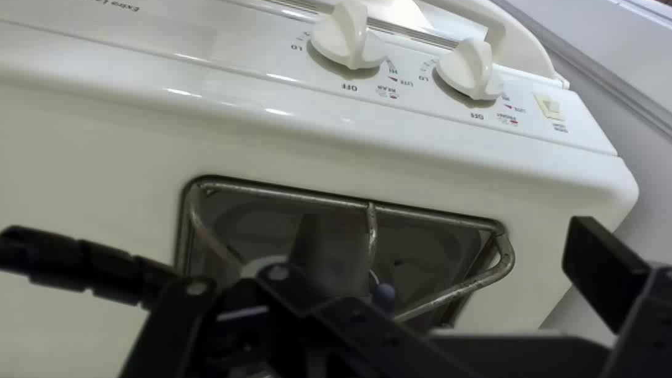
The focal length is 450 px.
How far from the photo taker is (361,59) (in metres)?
0.275

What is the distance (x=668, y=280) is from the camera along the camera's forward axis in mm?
110

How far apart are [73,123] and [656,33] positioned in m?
0.392

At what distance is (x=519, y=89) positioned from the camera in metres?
0.323

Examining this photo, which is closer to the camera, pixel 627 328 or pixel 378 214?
pixel 627 328

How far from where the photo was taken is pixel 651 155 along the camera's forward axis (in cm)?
34.9

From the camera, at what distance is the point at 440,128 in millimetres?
276

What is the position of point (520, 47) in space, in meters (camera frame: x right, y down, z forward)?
(0.141, -0.108, 0.337)

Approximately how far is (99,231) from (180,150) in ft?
0.261

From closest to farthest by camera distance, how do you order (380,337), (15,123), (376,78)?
(380,337), (15,123), (376,78)

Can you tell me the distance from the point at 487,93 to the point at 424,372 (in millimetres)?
253

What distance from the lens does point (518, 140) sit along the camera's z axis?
0.955ft

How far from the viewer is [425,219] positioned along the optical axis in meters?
0.303

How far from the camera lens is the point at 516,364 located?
8.6 cm

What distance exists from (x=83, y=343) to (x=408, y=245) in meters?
0.246

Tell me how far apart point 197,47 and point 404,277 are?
0.214m

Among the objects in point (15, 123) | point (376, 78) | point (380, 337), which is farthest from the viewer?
point (376, 78)

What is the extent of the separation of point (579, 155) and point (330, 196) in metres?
0.172

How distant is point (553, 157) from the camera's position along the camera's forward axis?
0.292m

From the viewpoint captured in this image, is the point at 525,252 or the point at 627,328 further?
the point at 525,252

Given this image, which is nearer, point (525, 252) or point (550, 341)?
point (550, 341)

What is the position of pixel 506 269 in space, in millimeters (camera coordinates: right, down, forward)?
(122, 58, 318)

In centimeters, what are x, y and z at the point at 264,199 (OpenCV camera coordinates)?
(-4.4, 0.6, 28.4)
